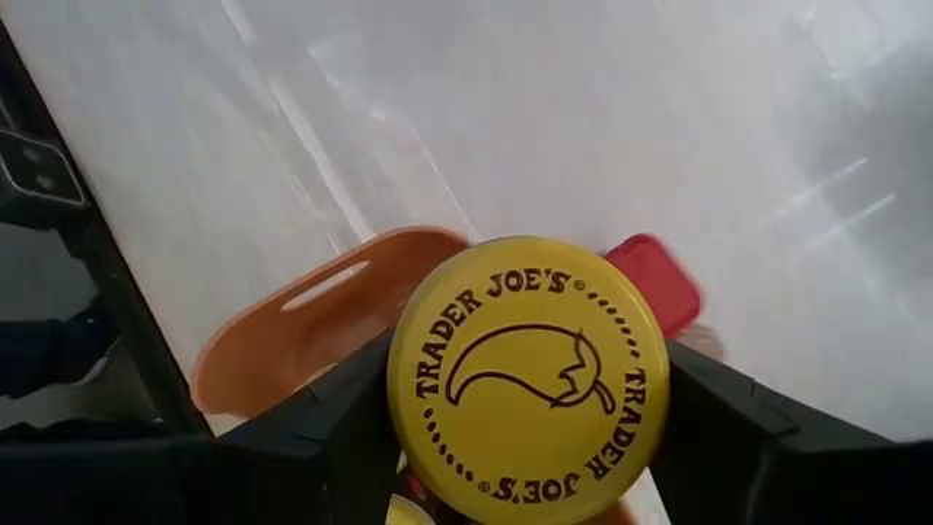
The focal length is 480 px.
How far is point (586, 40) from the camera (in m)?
0.32
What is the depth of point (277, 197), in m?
0.30
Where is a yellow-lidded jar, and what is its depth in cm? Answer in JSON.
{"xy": [528, 382], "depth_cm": 8.1}
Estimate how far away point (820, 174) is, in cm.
30.6
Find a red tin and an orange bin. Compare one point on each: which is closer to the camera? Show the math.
Red tin: at (658, 280), depth ~ 21.7 cm
Orange bin: at (315, 315), depth ~ 25.9 cm
Compare the depths: 21.7 < 25.9
Closer: red tin
